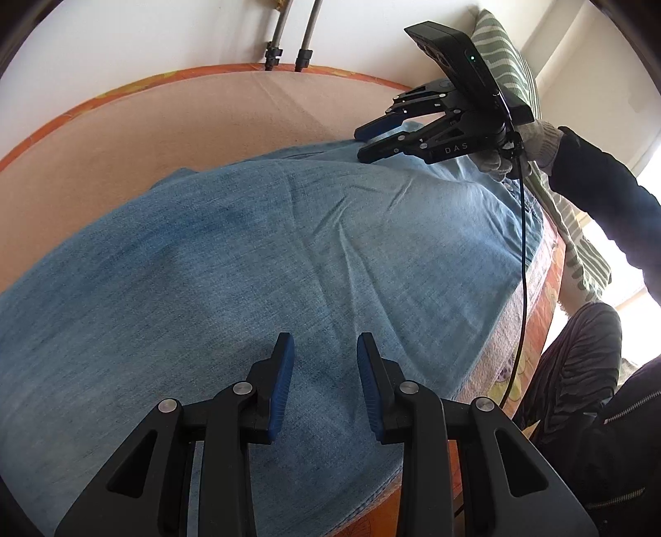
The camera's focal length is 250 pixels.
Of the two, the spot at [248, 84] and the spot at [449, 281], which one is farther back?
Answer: The spot at [248, 84] is farther.
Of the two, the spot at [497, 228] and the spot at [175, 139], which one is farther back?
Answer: The spot at [497, 228] is farther.
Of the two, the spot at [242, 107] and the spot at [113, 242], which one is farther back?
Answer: The spot at [242, 107] is farther.
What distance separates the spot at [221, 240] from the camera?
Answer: About 13.4 cm.
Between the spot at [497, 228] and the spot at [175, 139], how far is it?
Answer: Somewhere around 35.5 cm.
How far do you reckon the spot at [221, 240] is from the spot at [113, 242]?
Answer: Looks like 6.6 cm.
